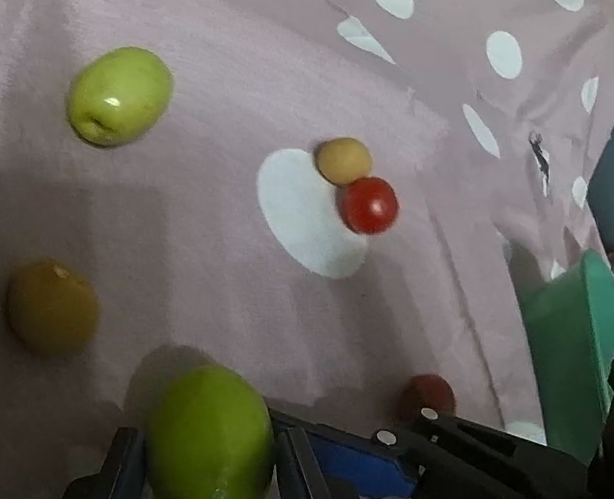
> Estimate, in the real 3D scene, the distance from the spot at pixel column 136, row 453 to the spot at pixel column 450, row 34.
Roughly 578 millimetres.
> From the spot at pixel column 314, row 280, how far is the spot at pixel column 46, row 107?
Roughly 132 millimetres.
> What's the z-distance of the spot at pixel column 146, row 449 from the camera?
Roughly 104 millimetres.
